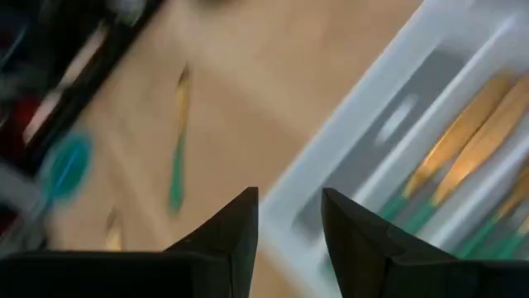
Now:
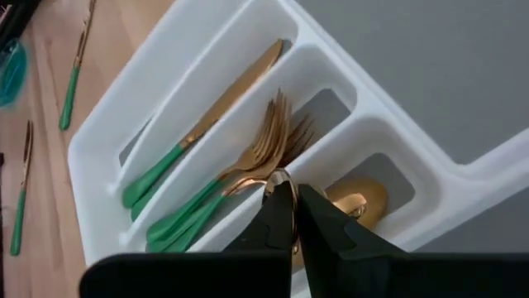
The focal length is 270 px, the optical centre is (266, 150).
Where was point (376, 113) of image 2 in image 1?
out of view
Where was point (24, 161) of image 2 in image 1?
hidden
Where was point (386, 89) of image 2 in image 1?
out of view
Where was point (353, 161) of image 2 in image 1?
out of view
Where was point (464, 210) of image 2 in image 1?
out of view
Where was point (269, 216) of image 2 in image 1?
on the gripper
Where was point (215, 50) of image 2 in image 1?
[459, 81]
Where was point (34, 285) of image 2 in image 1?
out of view
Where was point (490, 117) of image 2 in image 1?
out of view
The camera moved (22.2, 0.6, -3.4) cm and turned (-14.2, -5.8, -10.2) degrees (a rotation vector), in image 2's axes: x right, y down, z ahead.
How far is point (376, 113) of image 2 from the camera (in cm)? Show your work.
Match in image 1: out of view, so can't triangulate
Estimated depth: about 13.5 cm
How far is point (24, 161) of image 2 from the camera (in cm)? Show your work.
Match in image 1: hidden, so can't triangulate
Estimated depth: about 46.5 cm
